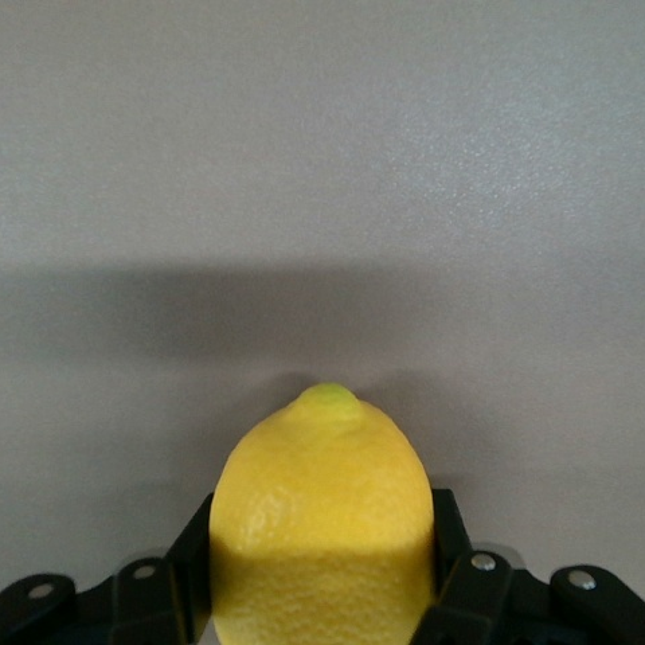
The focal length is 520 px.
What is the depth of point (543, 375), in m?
0.16
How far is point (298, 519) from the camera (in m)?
0.11
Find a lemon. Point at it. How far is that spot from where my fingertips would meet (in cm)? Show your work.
Where the fingertips would meet: at (329, 513), depth ≈ 16.4 cm
Lemon: at (323, 518), depth ≈ 11.5 cm
Ahead = object depth - fingertip depth = 11.5 - 16.4 = -4.9 cm
Right of the fingertips ≈ 0.2 cm
Down from the fingertips ≈ -1.7 cm
Straight-line distance = √(ahead² + right² + down²) = √((-4.9)² + 0.2² + (-1.7)²) = 5.2 cm
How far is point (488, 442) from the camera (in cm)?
16.6
